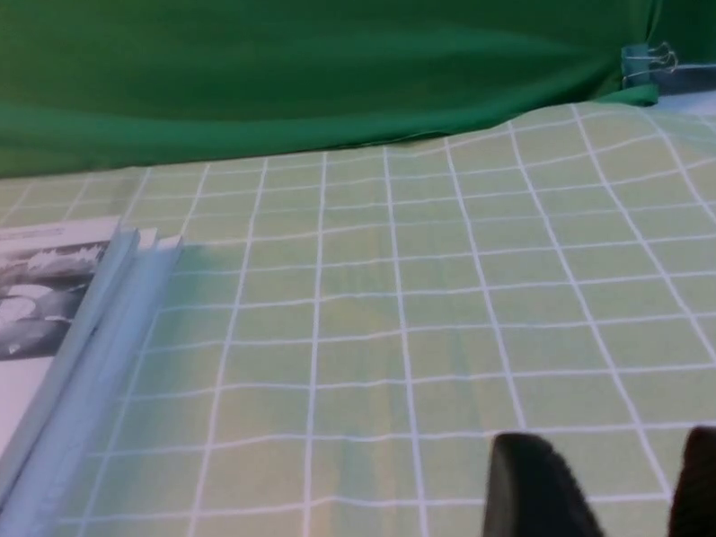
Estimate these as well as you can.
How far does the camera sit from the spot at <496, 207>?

Around 51.1 centimetres

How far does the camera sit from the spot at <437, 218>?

Around 51.1 centimetres

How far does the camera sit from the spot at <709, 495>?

Around 11.0 centimetres

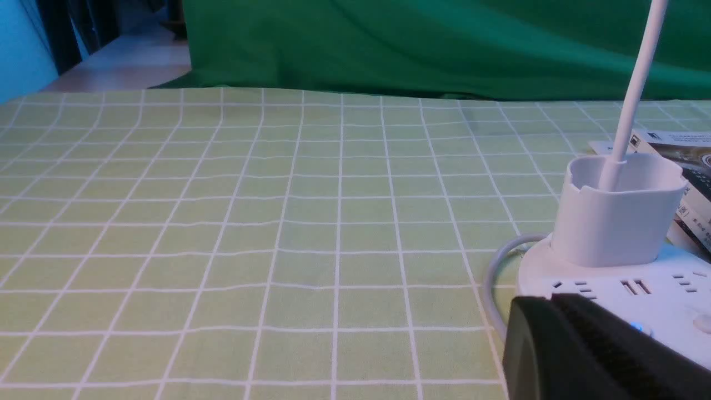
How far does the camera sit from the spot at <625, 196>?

Around 29.4 centimetres

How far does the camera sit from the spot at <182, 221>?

Around 43.3 centimetres

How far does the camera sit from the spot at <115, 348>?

Around 31.9 centimetres

